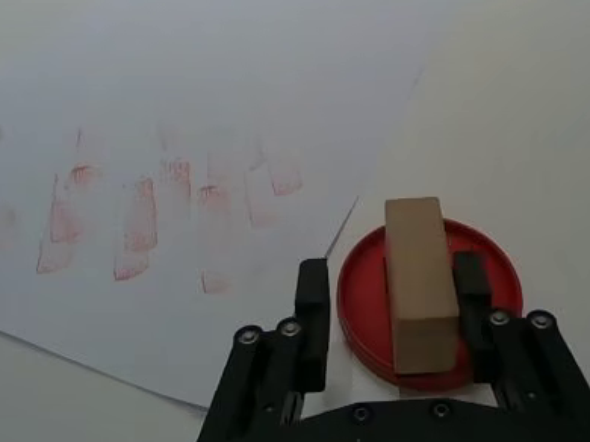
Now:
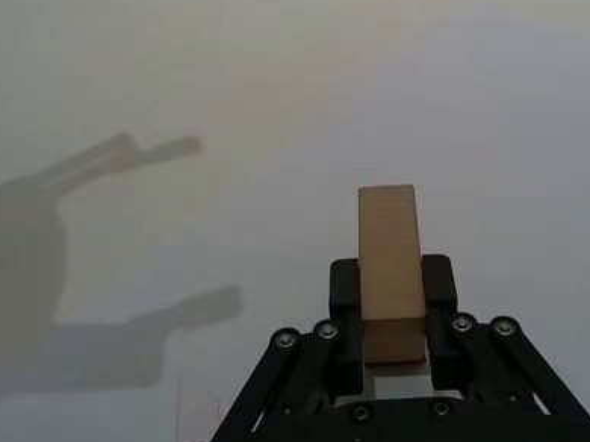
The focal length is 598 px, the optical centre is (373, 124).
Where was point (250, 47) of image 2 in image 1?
out of view
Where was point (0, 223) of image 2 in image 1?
out of view
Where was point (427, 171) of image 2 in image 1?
[149, 45]
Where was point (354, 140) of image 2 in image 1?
[93, 34]
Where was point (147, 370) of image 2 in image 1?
out of view
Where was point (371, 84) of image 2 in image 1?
out of view
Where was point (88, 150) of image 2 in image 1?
out of view
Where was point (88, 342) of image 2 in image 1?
out of view
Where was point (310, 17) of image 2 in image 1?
out of view
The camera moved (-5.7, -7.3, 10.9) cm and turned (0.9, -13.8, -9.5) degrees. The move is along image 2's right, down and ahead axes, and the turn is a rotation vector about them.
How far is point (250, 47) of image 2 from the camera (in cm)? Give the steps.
Match in image 1: out of view, so can't triangulate
Depth by eye ≈ 31.8 cm
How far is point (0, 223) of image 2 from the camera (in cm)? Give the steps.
Match in image 1: out of view, so can't triangulate
Depth by eye ≈ 22.9 cm
